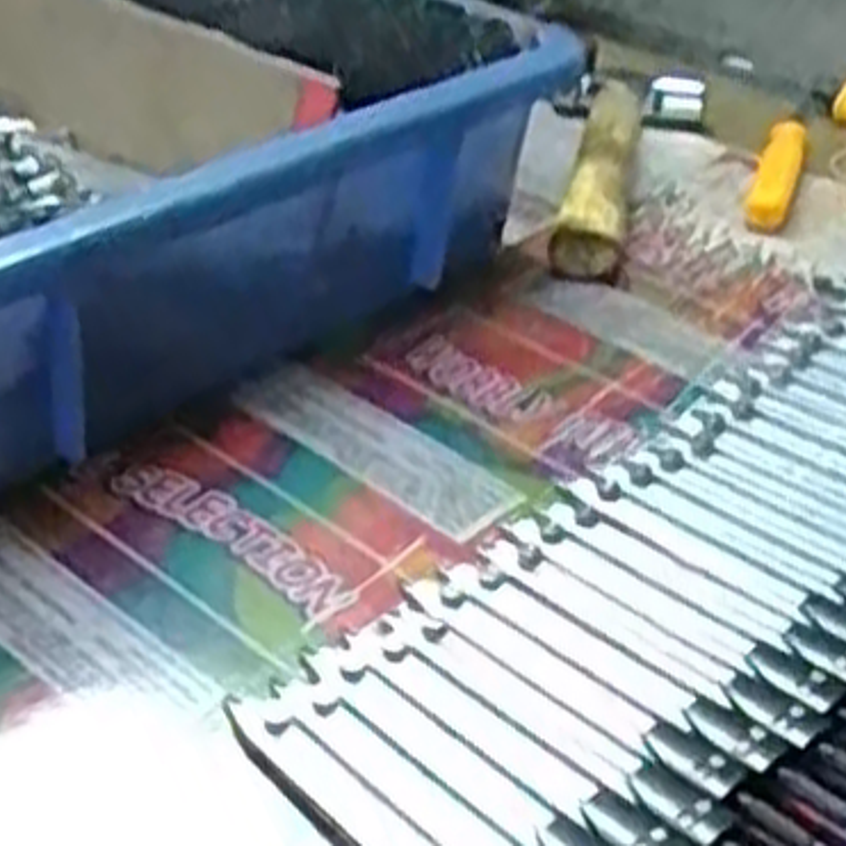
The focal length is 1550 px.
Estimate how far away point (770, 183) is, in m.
0.584
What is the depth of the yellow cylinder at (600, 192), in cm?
57.9
